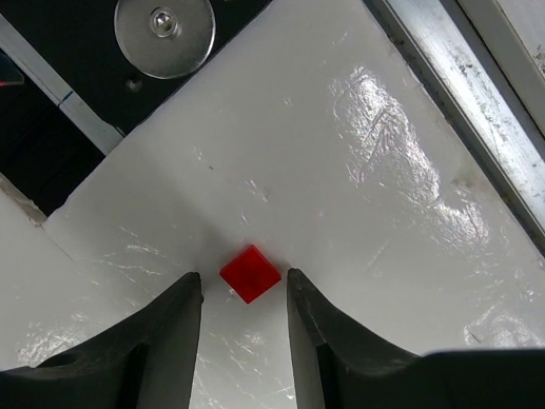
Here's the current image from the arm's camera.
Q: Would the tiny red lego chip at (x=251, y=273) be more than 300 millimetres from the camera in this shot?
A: No.
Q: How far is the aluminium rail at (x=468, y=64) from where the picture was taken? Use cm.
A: It's roughly 16.3 centimetres from the lens.
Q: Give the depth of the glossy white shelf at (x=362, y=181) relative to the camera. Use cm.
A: 14.8 centimetres.
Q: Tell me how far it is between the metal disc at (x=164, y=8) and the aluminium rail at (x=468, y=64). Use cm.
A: About 11.3 centimetres.
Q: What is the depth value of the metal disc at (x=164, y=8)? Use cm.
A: That's 12.5 centimetres.
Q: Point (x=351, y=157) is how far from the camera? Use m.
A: 0.146 metres or so.
